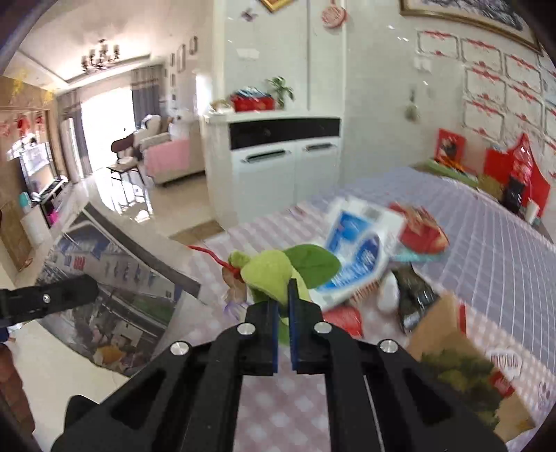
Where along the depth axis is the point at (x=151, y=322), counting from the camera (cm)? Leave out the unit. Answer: 12.9
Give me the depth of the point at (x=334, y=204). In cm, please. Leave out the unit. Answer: 31.8
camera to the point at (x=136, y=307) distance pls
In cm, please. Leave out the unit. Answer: 12.2
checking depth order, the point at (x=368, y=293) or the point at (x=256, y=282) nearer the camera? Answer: point at (x=256, y=282)
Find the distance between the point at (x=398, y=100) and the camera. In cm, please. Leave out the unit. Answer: 100.1
